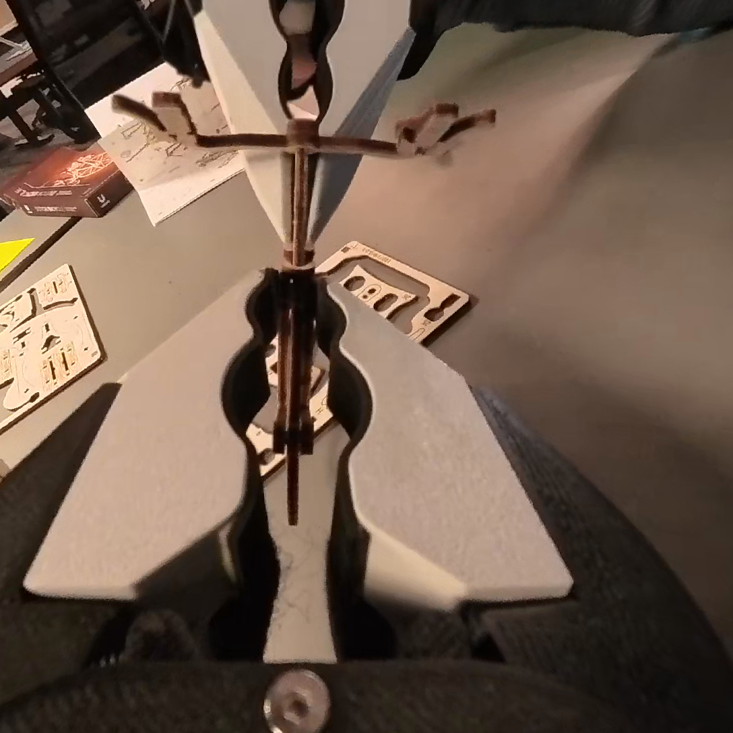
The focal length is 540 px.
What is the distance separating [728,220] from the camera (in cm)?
22.9

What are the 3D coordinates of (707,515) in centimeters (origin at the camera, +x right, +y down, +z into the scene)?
(9.0, 3.9, 16.3)

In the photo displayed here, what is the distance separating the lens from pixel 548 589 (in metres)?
0.069

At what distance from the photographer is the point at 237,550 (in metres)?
0.069

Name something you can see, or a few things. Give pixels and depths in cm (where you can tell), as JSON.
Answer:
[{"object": "dark box", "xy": [60, 180]}, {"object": "table", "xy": [639, 320], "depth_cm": 21.2}, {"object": "wooden handlebar", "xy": [299, 142], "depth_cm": 12.3}, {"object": "paper sheet", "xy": [176, 173], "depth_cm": 45.5}]

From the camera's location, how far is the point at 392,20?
144 millimetres

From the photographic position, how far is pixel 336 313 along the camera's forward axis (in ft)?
0.398

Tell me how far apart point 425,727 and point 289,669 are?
0.013 meters

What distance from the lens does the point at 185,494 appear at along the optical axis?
74 millimetres

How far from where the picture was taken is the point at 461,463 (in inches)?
3.30

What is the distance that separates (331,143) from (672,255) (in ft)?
0.530

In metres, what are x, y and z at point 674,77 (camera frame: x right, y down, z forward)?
(0.163, -0.158, 0.308)

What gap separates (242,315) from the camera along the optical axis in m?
0.111
